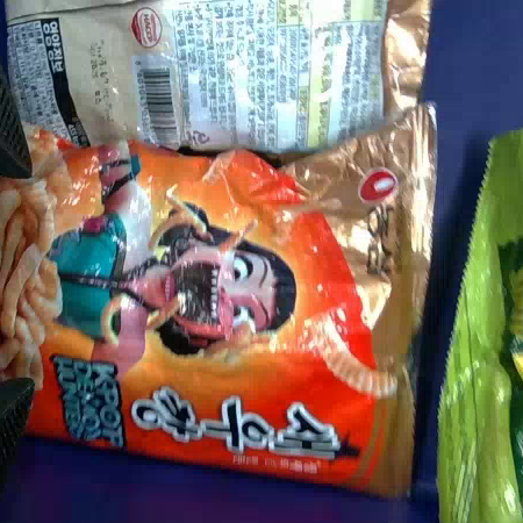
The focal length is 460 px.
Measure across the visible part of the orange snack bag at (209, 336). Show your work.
Physical size ≈ 13.9 cm
Edges: (199, 157), (217, 465)
Size in the image = √((217 - 199)² + (465 - 157)²) = 309 px
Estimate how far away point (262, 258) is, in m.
0.178
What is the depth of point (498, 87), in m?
0.212
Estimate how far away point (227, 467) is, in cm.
21.4
